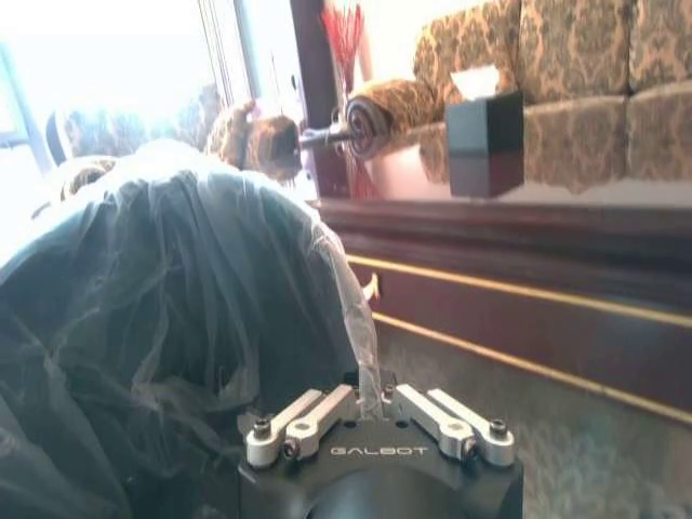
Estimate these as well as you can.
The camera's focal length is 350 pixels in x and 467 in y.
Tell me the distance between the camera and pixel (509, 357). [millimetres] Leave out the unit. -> 534
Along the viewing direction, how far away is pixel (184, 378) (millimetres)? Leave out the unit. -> 229
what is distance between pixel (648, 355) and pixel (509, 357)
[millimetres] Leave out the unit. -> 167
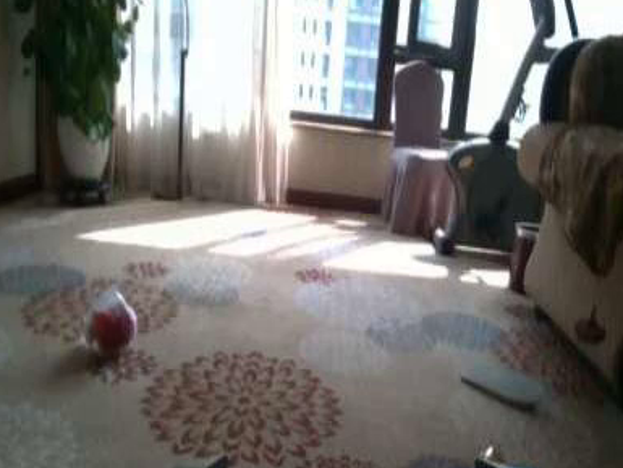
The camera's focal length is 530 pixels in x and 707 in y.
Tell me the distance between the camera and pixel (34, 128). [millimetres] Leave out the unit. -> 3722
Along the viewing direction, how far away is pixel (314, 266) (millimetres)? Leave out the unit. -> 2759
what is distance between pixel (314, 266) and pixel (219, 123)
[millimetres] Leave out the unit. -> 1642
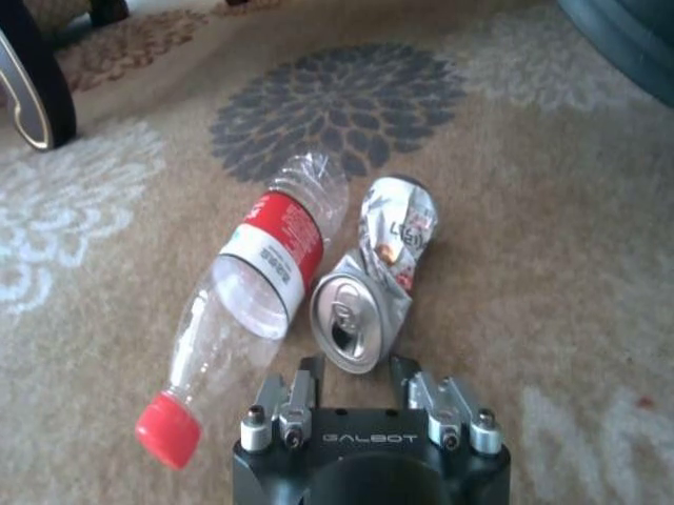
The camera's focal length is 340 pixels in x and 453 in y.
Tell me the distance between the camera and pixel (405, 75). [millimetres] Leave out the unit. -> 514
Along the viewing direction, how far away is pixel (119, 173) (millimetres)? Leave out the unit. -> 473
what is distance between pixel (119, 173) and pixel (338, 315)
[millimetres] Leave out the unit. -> 413
